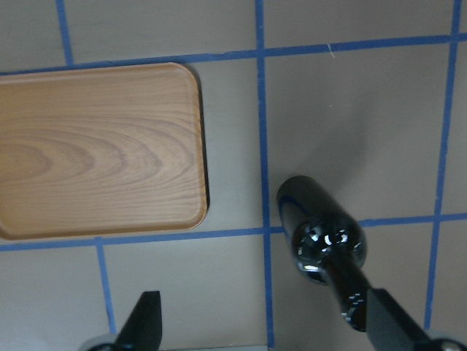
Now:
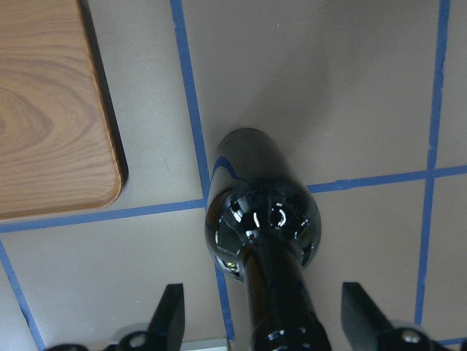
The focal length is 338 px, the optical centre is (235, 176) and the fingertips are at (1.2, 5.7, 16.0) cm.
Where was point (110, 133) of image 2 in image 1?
[204, 173]
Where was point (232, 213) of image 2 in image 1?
[310, 236]
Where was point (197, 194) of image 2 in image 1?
[258, 223]
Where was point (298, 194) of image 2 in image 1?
[352, 224]
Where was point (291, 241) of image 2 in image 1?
[352, 252]
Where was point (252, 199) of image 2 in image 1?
[323, 227]
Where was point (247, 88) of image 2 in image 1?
[305, 148]
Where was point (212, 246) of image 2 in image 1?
[296, 257]
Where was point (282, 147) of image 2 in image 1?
[327, 191]
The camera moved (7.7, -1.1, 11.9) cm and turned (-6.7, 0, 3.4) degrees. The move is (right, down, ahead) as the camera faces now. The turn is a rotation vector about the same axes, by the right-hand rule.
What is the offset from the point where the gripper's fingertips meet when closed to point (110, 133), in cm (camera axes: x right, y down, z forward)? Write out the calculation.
In image 1: (204, 173)
Lens distortion: small
Corrected for the turn = (204, 173) rotated by (6.7, 0, -3.4) degrees = (202, 135)
Disparity in x = 202 − 110 = 92 px
Pixels from centre = 202 − 235 = -33 px
Depth = (focal length × move right − pixels from centre × move ahead) / disparity = (338 × 7.7 − (-33) × 11.9) / 92 = (2602.6 − (-392.7)) / 92 = 2995.3 / 92 = 32.6 cm
Right of the camera = (x − centre x) × depth / focal length = (110 − 235) × 32.6 / 338 = -12.1 cm
Down from the camera = (y − centre y) × depth / focal length = (133 − 176) × 32.6 / 338 = -4.1 cm
Offset = (right, down, depth) − fingertips = (-12.1, -4.1, 32.6) − (1.2, 5.7, 16.0) = (-13.3, -9.8, 16.6) cm
Between the fingers? no
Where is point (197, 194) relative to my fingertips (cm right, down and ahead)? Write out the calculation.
In image 1: (258, 223)
Lens distortion: small
Corrected for the turn = (258, 223) rotated by (6.7, 0, -3.4) degrees = (259, 182)
Disparity in x = 259 − 197 = 62 px
Pixels from centre = 259 − 235 = 24 px
Depth = (focal length × move right − pixels from centre × move ahead) / disparity = (338 × 7.7 − 24 × 11.9) / 62 = (2602.6 − 285.6) / 62 = 2317 / 62 = 37.4 cm
Right of the camera = (x − centre x) × depth / focal length = (197 − 235) × 37.4 / 338 = -4.2 cm
Down from the camera = (y − centre y) × depth / focal length = (194 − 176) × 37.4 / 338 = 2.0 cm
Offset = (right, down, depth) − fingertips = (-4.2, 2.0, 37.4) − (1.2, 5.7, 16.0) = (-5.4, -3.7, 21.4) cm
Between the fingers? no
